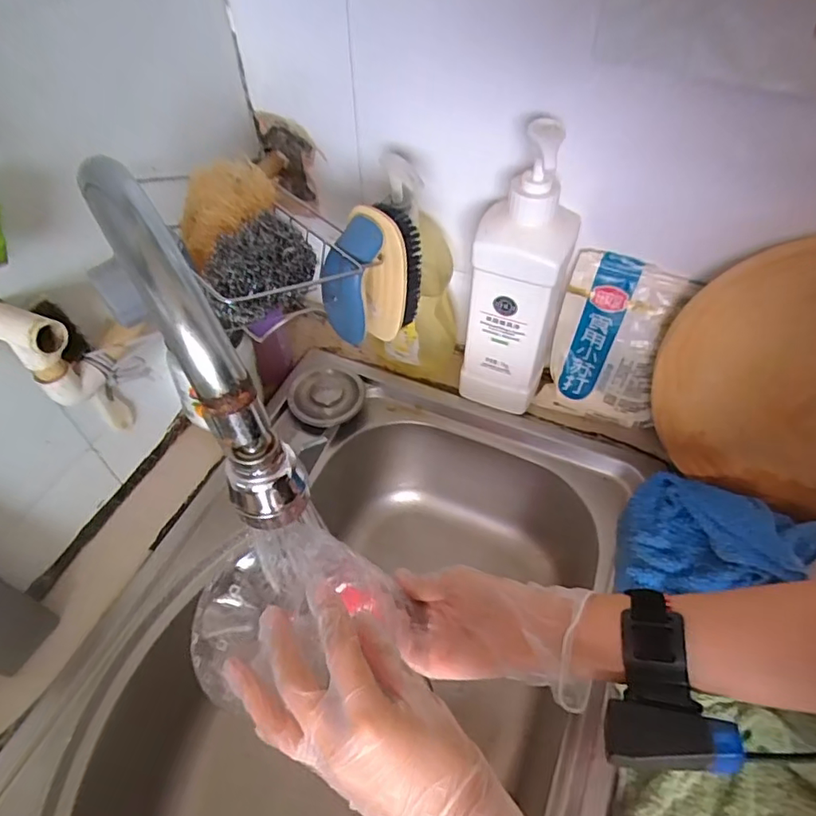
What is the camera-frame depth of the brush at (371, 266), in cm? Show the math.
Edge pixels: (360, 206), (360, 346)
True span across the line of sight ~ 10.9 cm
Span in pixels = 346 - 206 = 140 px
Focal length ~ 550 px
Depth = focal length * true span / span in pixels = 550 * 10.9 / 140 = 42.8 cm
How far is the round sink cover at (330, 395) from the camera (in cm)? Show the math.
Edge pixels: (286, 399), (365, 399)
True span across the line of sight ~ 8.7 cm
Span in pixels = 365 - 286 = 79 px
Depth = focal length * true span / span in pixels = 550 * 8.7 / 79 = 60.6 cm
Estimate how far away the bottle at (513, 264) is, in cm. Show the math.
Edge pixels: (556, 117), (484, 404)
True span across the line of sight ~ 27.4 cm
Span in pixels = sqrt((556 - 484)**2 + (404 - 117)**2) = 296 px
Depth = focal length * true span / span in pixels = 550 * 27.4 / 296 = 50.9 cm
